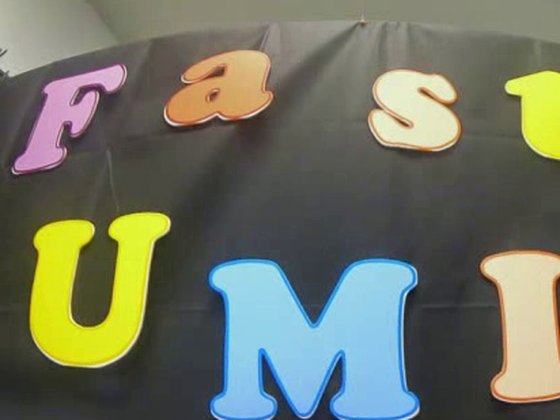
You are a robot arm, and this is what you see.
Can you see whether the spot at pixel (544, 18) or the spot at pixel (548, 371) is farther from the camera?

the spot at pixel (544, 18)

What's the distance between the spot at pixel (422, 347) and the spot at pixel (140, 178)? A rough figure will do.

614 mm

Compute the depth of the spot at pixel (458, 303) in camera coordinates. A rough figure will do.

663 mm

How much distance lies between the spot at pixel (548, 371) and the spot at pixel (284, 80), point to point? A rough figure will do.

798 mm

